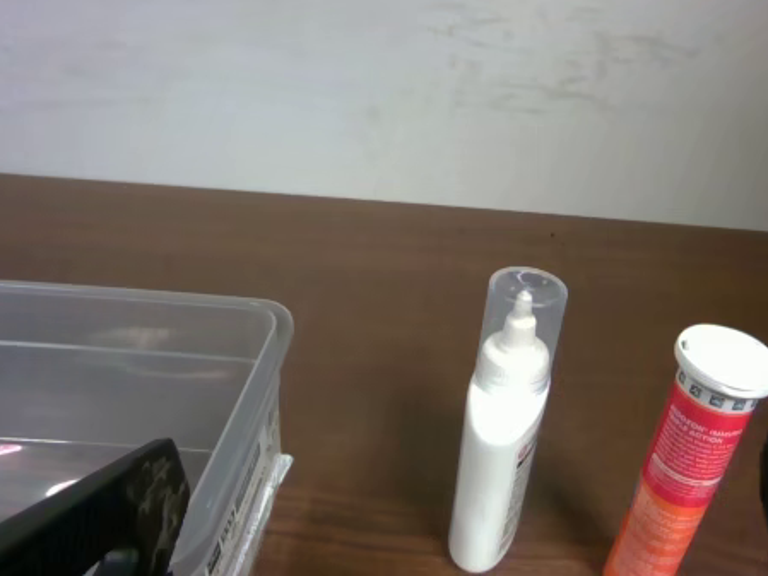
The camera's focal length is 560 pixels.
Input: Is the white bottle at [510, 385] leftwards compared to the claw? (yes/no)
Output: No
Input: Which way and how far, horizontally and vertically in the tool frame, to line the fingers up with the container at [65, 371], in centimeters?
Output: 19.4 cm to the left, then 9.2 cm down
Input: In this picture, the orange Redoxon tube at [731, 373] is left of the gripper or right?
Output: Right
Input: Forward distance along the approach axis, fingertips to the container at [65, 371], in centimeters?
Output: 15.6 cm
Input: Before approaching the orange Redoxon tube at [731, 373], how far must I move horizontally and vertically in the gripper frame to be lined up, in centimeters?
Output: 9.1 cm to the right, then 3.5 cm down
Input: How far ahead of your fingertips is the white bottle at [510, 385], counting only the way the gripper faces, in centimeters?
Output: 10.4 cm
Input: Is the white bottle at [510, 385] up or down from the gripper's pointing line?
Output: Down
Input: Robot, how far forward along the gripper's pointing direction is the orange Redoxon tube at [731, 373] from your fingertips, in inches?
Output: 3.1 in
